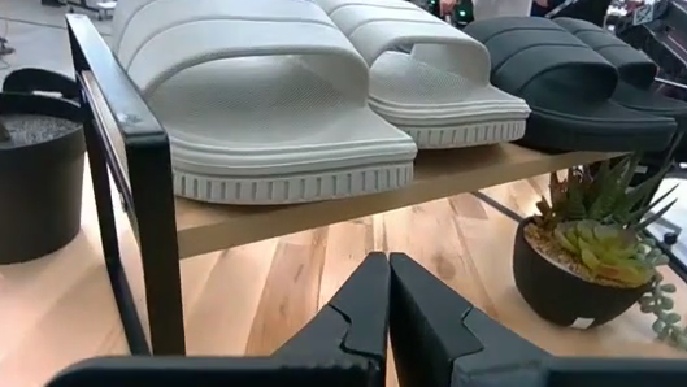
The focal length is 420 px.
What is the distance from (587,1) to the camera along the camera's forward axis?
2.151ft

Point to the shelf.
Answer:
[329, 208]

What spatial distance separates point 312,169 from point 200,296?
218mm

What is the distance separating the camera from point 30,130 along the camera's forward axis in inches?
13.00

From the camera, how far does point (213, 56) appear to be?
15.5cm

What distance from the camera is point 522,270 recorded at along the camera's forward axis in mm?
331

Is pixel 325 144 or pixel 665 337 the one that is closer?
pixel 325 144

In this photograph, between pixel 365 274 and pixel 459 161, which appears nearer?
pixel 365 274

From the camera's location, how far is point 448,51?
230 millimetres

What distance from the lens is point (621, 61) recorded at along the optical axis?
30.6 centimetres

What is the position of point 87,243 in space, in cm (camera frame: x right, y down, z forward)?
(-21.1, 4.1, 35.1)

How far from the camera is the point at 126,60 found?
0.554ft

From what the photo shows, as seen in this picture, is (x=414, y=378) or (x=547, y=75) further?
(x=547, y=75)

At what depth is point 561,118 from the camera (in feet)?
0.775

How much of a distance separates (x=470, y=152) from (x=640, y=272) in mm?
173

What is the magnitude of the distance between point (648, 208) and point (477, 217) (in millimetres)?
169

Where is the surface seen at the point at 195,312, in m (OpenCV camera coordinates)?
(-0.105, 0.085, 0.300)

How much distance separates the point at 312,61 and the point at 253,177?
0.262 feet
